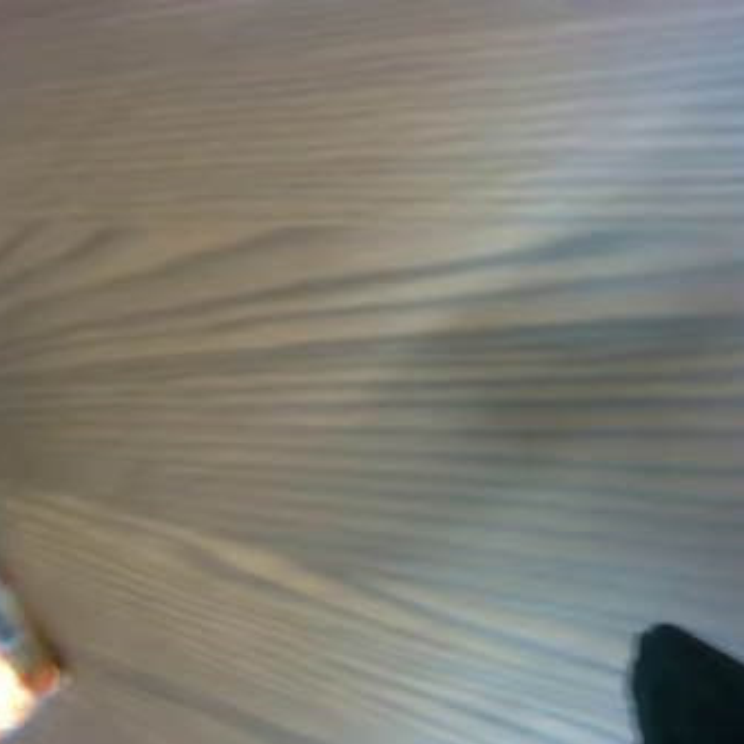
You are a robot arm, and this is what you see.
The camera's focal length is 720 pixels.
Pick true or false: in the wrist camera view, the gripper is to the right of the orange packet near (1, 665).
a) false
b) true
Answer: b
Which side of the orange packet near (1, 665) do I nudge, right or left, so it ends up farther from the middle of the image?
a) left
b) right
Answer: b
